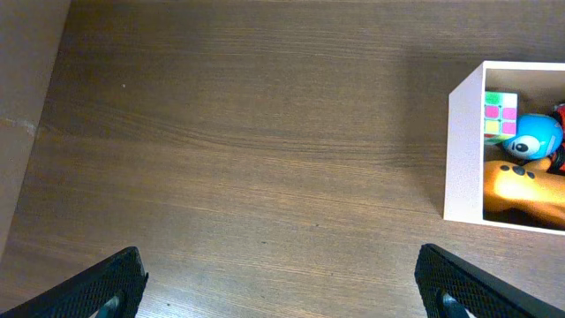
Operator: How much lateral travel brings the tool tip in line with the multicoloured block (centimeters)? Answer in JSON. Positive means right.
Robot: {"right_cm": 27.6}
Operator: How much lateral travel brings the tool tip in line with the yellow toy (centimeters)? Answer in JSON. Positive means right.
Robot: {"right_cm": 28.1}
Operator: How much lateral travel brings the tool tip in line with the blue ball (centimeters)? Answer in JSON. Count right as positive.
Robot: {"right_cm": 31.1}
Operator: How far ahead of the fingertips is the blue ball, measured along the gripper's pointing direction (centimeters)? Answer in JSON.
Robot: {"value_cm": 25.3}
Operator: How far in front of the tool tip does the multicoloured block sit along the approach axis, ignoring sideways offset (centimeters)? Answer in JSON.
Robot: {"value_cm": 28.6}
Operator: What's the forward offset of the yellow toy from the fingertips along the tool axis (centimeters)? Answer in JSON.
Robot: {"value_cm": 21.1}
